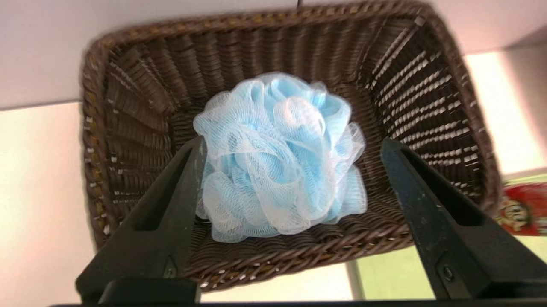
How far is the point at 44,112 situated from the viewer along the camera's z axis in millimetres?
309

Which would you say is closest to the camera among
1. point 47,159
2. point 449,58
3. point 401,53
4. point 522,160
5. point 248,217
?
point 248,217

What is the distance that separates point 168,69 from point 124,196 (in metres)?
0.12

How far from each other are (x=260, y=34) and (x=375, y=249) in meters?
0.20

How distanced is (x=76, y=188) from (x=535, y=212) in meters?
0.45

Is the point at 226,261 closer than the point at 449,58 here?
Yes

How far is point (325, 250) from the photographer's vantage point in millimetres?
190

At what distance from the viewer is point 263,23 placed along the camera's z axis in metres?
0.23

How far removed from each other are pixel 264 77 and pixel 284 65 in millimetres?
100

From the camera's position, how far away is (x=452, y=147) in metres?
0.24

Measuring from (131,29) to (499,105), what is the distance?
429 millimetres

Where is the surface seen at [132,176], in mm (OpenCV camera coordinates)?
(-115, 17, 223)

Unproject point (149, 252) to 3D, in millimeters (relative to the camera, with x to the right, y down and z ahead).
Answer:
(-30, 24, 67)

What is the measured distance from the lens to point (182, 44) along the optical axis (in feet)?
0.76

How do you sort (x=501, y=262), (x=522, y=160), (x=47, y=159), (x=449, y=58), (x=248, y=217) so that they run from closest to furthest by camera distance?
(x=501, y=262)
(x=248, y=217)
(x=449, y=58)
(x=47, y=159)
(x=522, y=160)

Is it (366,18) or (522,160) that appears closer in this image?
(366,18)

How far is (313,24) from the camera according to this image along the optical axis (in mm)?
237

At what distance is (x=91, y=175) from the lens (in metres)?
0.19

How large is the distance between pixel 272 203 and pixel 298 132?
0.05 m

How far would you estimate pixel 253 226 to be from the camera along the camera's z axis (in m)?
0.18

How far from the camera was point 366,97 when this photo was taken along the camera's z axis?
0.33 m

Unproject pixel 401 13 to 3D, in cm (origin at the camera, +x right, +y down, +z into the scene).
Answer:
(11.3, -12.6, 24.1)

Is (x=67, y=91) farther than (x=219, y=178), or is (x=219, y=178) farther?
(x=67, y=91)
